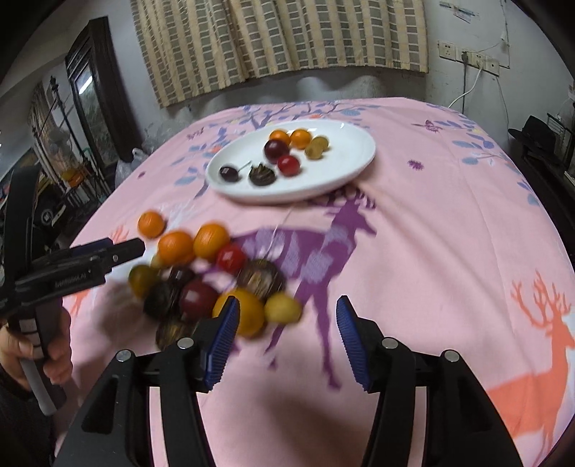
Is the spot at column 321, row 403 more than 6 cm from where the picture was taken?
Yes.
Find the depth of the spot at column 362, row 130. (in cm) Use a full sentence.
The distance from the camera to the spot at column 362, row 130 comes out to 30.8 cm.
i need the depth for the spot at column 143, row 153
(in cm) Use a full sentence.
The spot at column 143, row 153 is at a depth of 102.3 cm.
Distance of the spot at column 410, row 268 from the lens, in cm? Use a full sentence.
The spot at column 410, row 268 is at a depth of 17.4 cm.
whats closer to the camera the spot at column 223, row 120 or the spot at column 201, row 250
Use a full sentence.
In this photo, of the spot at column 223, row 120 and the spot at column 201, row 250, the one closer to the camera is the spot at column 201, row 250.
